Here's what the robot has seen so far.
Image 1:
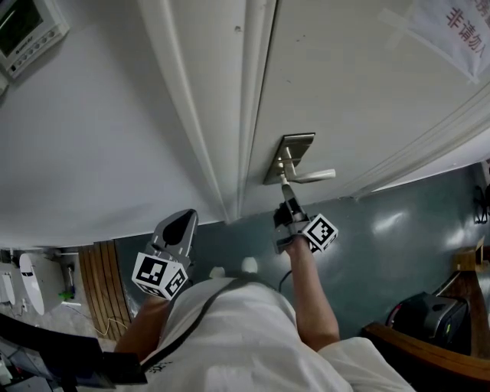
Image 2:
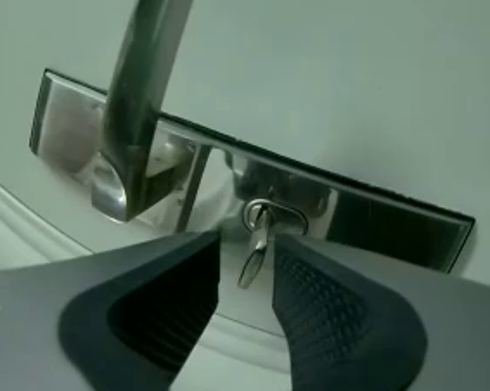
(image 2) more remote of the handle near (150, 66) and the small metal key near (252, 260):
The small metal key.
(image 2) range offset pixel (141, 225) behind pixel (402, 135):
42 mm.
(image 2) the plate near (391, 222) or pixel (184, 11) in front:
Pixel (184, 11).
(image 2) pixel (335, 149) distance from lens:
141 mm.
